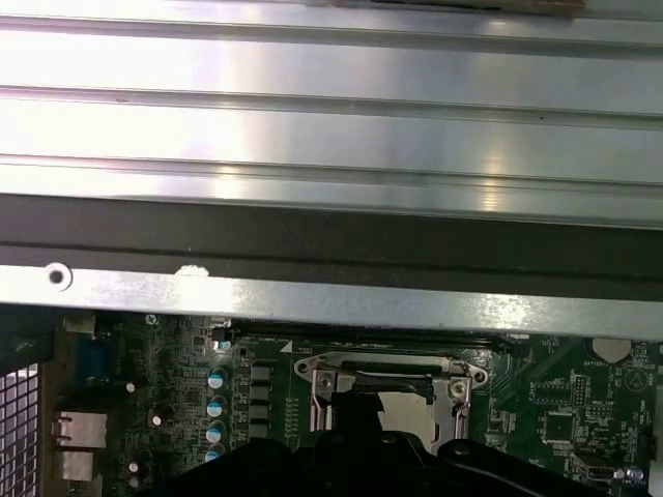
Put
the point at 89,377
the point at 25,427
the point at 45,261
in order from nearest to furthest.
the point at 45,261, the point at 25,427, the point at 89,377

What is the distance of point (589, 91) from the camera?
229 millimetres

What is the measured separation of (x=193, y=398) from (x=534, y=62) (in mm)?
267

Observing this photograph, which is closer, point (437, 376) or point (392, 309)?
point (392, 309)

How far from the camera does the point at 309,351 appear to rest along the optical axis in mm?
220

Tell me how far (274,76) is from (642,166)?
0.697 ft

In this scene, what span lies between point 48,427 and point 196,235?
184mm

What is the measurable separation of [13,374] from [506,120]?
0.895 ft

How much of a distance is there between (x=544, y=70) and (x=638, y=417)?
7.84 inches

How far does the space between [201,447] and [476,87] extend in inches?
9.99

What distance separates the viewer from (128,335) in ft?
0.726

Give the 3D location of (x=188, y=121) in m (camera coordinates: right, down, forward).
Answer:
(-0.081, -0.075, 0.231)

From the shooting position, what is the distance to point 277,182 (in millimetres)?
234

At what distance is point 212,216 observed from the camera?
2.67 inches

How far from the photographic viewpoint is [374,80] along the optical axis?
23.4 cm

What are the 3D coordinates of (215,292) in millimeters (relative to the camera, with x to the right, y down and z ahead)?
(-19, 7, 69)

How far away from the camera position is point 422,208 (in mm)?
233

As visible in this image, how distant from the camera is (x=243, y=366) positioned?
0.724 ft

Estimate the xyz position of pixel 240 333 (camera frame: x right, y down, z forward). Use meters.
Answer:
(-0.048, 0.042, 0.216)

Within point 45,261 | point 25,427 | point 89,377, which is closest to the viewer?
point 45,261

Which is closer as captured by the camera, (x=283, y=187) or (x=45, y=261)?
(x=45, y=261)

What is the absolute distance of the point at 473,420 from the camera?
0.222 m
